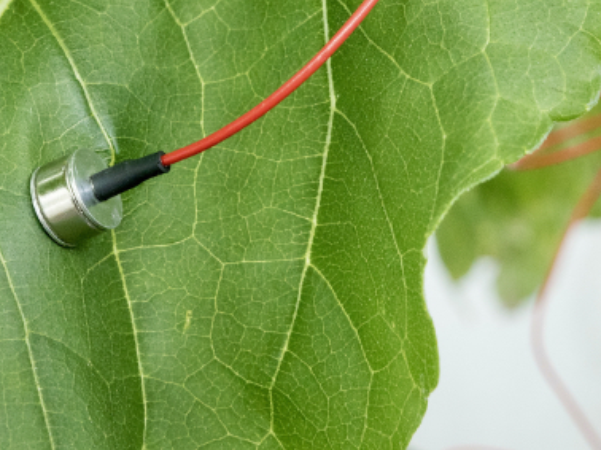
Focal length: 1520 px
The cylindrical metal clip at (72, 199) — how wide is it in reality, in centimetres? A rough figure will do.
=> 1 cm
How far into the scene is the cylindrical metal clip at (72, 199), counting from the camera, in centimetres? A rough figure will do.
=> 20 cm
